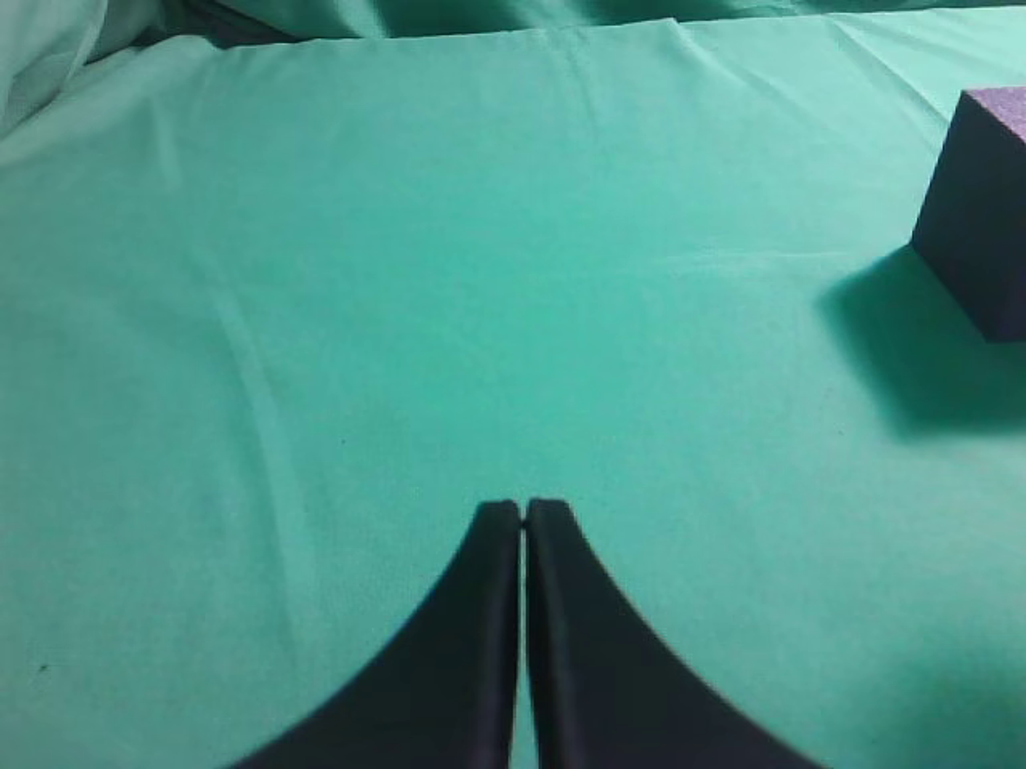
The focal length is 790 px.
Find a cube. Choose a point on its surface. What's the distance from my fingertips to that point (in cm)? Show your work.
Where the fingertips would meet: at (527, 565), depth ~ 12.0 cm
Cube: at (981, 217), depth ~ 32.7 cm
Forward = object depth - fingertip depth = 32.7 - 12.0 = 20.7 cm
Right of the fingertips ~ 19.0 cm
Down from the fingertips ~ -9.0 cm
Straight-line distance = sqrt(forward**2 + right**2 + down**2) = sqrt(20.7**2 + 19.0**2 + (-9.0)**2) = 29.5 cm
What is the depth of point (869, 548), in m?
0.258
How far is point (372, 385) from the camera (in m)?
0.333
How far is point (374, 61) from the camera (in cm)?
58.2
